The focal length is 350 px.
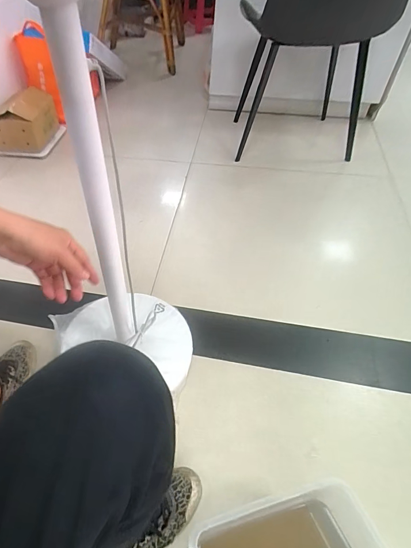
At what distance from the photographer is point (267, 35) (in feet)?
4.373

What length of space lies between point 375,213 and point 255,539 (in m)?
1.134

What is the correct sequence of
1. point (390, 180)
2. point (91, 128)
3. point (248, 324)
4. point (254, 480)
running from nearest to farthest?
point (91, 128)
point (254, 480)
point (248, 324)
point (390, 180)

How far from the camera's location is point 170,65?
2.199 meters

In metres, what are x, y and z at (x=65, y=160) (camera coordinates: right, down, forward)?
(-0.686, -0.535, 1.585)

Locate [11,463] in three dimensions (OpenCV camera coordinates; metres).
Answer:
(-0.174, 0.168, 0.272)

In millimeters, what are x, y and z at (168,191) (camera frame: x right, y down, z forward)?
(-180, -342, 1476)

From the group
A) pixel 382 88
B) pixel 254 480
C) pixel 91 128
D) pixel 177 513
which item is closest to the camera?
pixel 91 128

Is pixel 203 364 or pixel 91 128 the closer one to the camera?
pixel 91 128

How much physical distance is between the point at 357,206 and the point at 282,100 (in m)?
0.723

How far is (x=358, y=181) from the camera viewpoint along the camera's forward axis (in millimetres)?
1511

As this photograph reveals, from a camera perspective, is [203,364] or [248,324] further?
[248,324]

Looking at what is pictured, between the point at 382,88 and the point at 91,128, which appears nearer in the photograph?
the point at 91,128

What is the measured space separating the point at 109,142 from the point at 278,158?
1221 millimetres

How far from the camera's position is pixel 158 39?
2471mm

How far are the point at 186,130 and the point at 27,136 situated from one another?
2.453 ft

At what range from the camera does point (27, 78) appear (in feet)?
5.476

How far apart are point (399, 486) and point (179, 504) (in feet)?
1.455

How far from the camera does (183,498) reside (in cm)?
64.2

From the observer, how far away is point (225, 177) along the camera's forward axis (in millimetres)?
1495

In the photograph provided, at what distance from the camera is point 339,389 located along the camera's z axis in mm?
881

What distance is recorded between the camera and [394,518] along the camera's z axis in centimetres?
71.1

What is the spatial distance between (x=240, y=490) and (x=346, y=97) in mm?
1660
